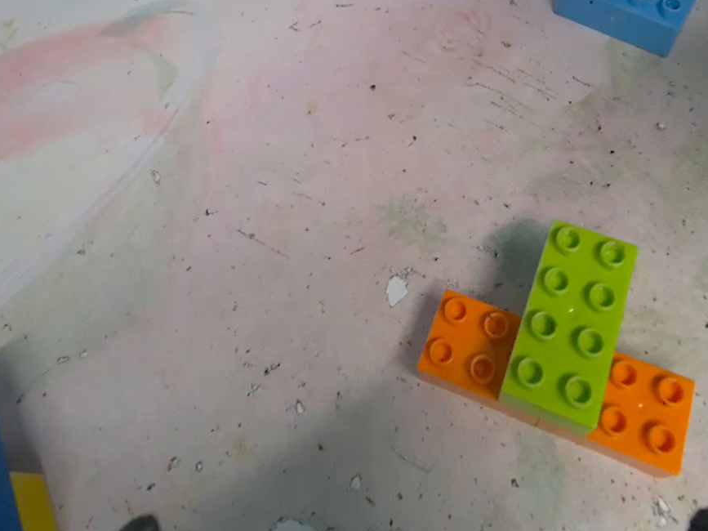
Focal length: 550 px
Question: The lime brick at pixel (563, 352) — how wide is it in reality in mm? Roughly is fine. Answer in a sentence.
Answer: I'd say 32 millimeters.

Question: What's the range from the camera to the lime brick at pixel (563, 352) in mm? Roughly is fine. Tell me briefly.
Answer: 182 millimeters, roughly.

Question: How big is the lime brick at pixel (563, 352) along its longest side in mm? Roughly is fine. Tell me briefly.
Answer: About 63 millimeters.

